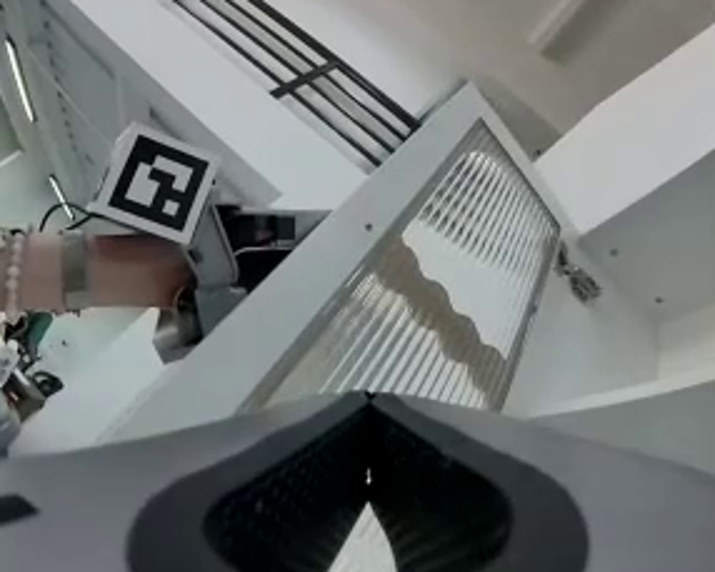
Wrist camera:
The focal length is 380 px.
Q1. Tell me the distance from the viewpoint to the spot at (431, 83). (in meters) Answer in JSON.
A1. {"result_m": 3.20}

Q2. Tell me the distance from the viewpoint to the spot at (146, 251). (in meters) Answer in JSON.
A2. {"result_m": 0.26}

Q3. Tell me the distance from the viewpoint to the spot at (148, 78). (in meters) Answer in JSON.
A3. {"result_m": 1.70}

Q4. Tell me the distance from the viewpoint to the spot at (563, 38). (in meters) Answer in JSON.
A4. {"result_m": 3.26}

